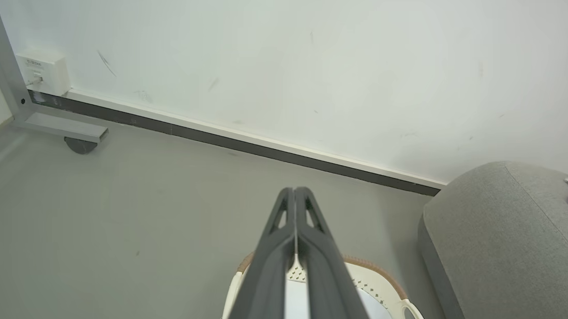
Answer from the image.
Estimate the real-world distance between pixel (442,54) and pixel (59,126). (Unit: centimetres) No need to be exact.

92

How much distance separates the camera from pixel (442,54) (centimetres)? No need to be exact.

61

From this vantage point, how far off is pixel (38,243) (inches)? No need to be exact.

18

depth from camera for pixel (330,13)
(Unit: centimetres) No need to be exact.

56

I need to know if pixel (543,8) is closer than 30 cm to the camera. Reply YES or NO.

NO

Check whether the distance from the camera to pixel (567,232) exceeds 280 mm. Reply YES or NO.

YES

